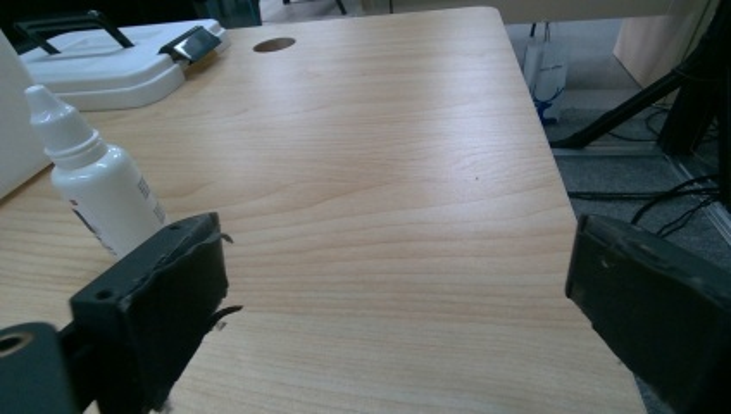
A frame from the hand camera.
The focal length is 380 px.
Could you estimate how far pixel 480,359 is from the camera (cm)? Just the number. 12.4
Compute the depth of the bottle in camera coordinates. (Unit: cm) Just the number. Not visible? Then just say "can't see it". 15.3
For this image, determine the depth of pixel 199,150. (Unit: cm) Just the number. 25.8
